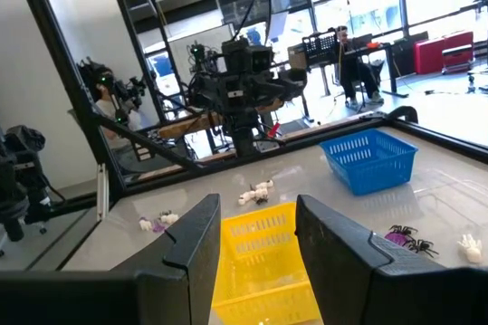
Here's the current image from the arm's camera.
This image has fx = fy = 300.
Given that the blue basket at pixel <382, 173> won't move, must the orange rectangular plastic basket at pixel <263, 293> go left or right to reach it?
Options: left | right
right
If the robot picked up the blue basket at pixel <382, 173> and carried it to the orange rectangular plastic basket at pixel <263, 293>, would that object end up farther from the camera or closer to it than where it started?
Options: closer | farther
closer
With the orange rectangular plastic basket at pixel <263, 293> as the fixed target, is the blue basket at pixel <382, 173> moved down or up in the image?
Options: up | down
down
